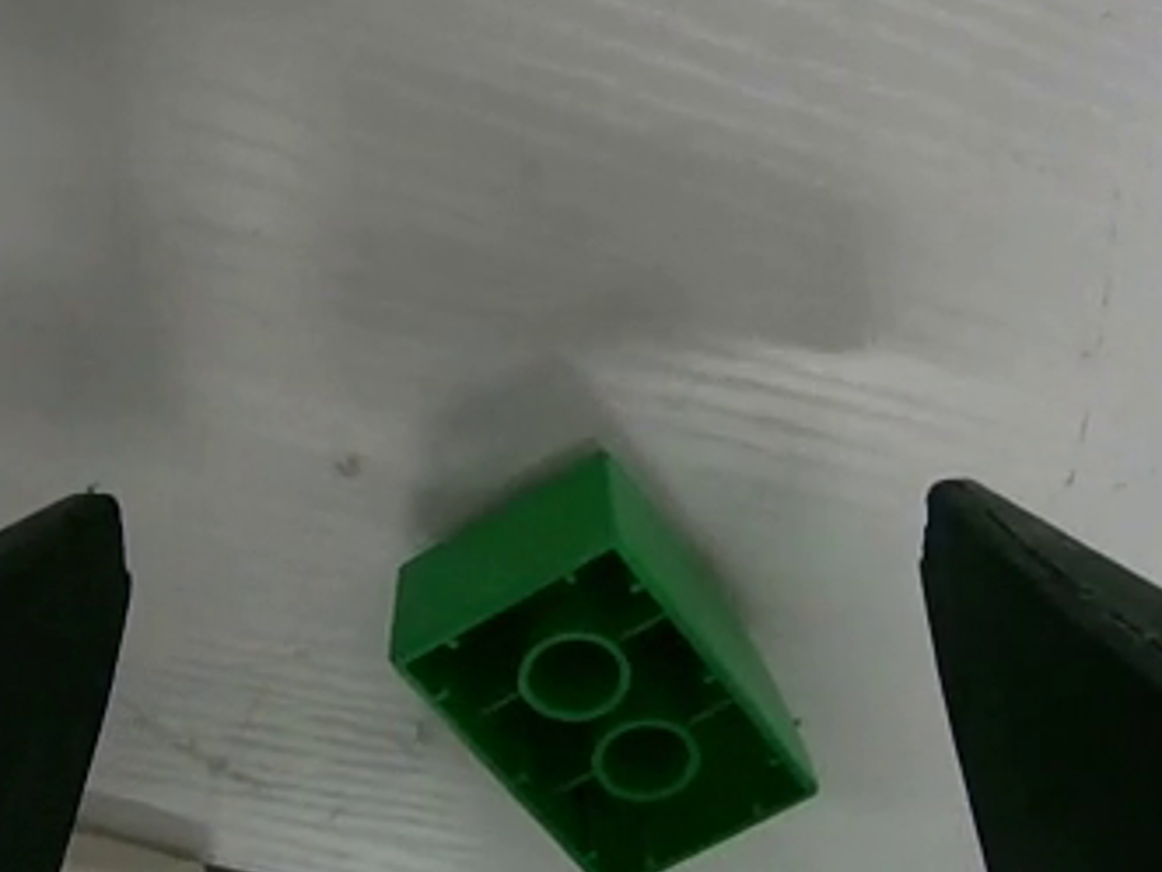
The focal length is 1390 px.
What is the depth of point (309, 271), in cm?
16.1
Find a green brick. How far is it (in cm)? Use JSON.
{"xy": [568, 632], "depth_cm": 15.9}
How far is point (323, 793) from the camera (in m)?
0.198
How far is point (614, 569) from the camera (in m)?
0.166
